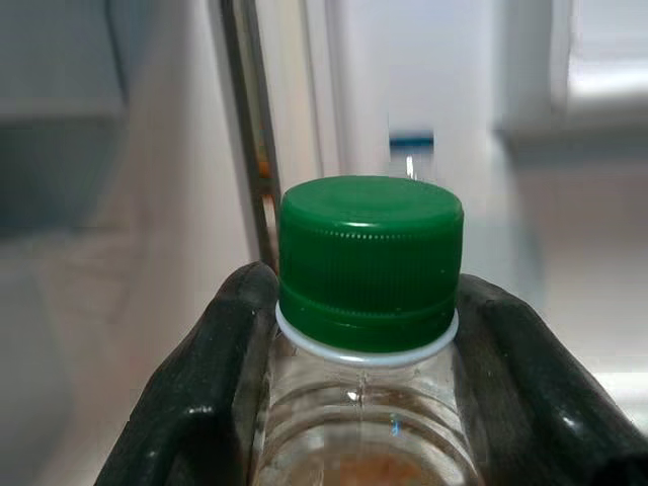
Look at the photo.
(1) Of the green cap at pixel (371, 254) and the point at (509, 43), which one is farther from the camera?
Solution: The point at (509, 43).
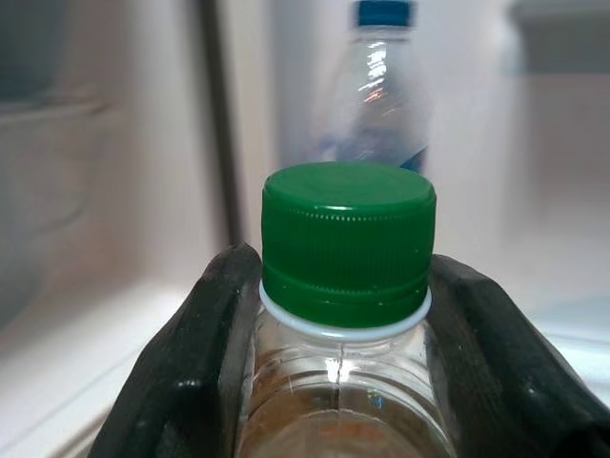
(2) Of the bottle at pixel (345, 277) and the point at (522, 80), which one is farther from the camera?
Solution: The point at (522, 80).
